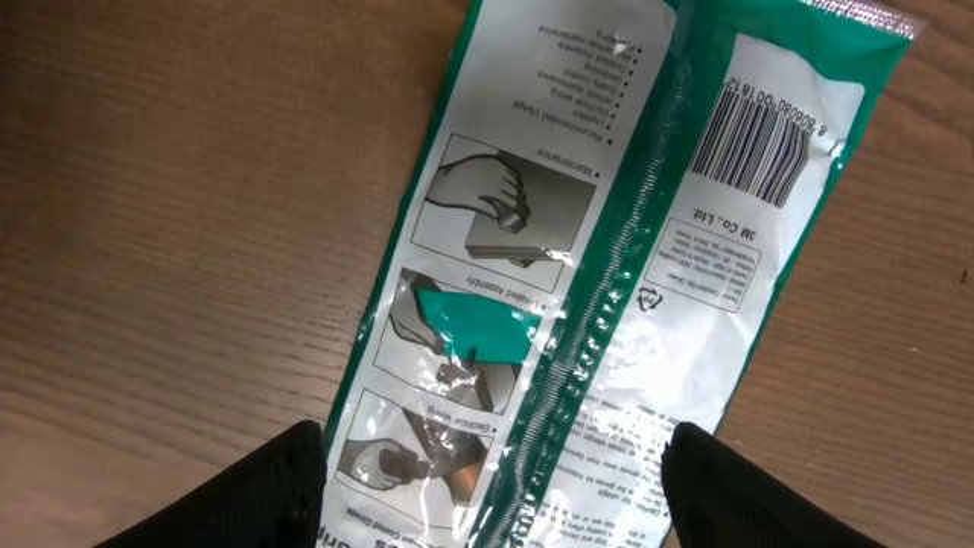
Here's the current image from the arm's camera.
Prompt: For the fingers to point straight at the green packet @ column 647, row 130, how much horizontal and vertical travel is needed?
A) left by 50 mm, down by 45 mm B) right by 50 mm, down by 45 mm C) left by 50 mm, up by 45 mm D) right by 50 mm, up by 45 mm
Response: D

Prompt: how far are the fingertips from the barcode?
A) 78 mm B) 126 mm C) 205 mm
Response: B

Prompt: What's the range from the camera to the green packet?
A) 726 mm B) 336 mm C) 155 mm D) 1572 mm
Response: C

